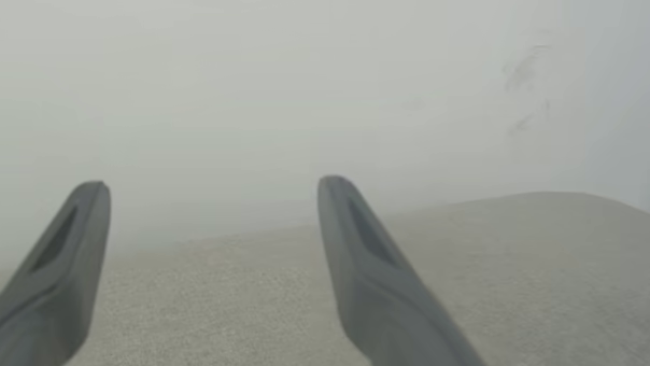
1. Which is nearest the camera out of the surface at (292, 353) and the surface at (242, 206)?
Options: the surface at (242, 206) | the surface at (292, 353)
the surface at (292, 353)
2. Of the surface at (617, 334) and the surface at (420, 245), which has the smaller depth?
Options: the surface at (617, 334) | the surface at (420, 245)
the surface at (617, 334)
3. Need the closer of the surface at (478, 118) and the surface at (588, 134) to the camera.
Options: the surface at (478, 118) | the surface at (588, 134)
the surface at (478, 118)
